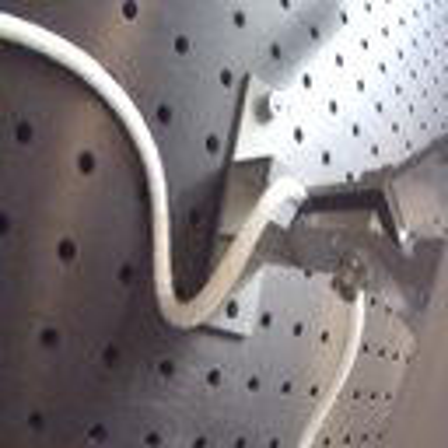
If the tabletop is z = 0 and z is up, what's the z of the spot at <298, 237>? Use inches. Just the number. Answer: 1.5
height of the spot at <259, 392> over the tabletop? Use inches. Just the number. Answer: 0.0
